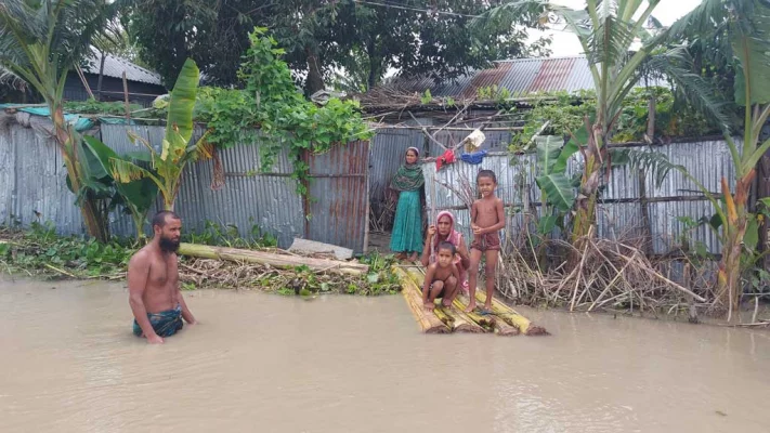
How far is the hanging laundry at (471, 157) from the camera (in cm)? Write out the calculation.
Opposite edges: (459, 158), (487, 154)
Physical size ≈ 38.1 cm
Size in pixels = √((487 − 459)² + (158 − 154)²) = 28 px
Focal length ≈ 660 px
Distance = focal length × physical size / size in pixels = 660 × 38.1 / 28 = 898.1 cm
